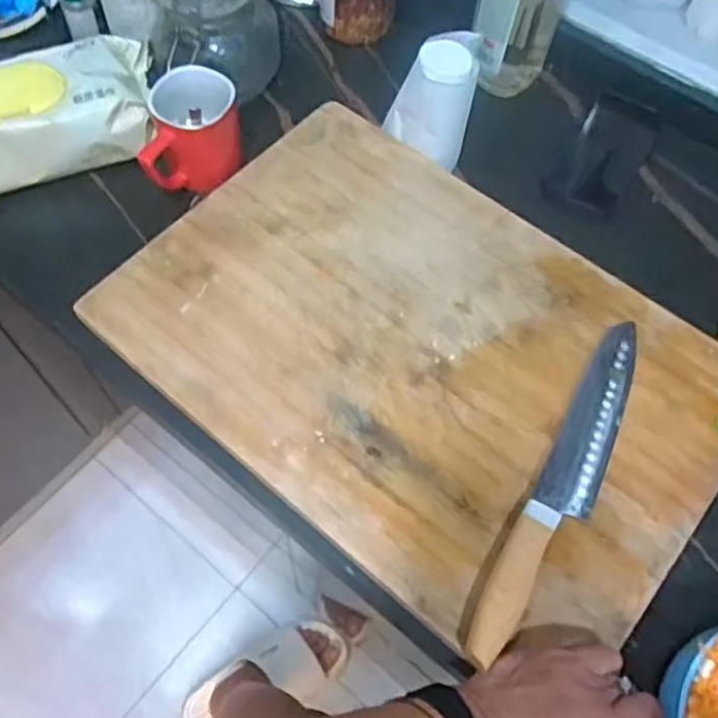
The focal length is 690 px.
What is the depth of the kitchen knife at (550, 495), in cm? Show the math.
Edges: (635, 325), (468, 659)
Physical size across the view ≈ 27.9 cm
Apparent size = √((635 - 468)² + (659 - 325)²) = 373 px
Depth = focal length · physical size / apparent size = 690 · 27.9 / 373 = 51.6 cm
